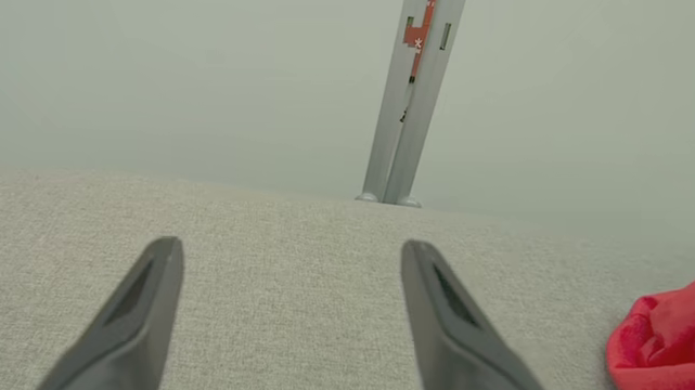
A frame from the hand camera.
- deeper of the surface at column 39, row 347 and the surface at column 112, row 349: the surface at column 39, row 347
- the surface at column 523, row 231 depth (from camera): 49.4 cm
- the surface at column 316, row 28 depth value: 72.1 cm
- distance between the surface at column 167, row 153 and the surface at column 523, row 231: 51.0 cm
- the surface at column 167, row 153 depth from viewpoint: 76.4 cm
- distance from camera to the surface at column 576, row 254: 46.9 cm
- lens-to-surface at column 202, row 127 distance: 75.5 cm
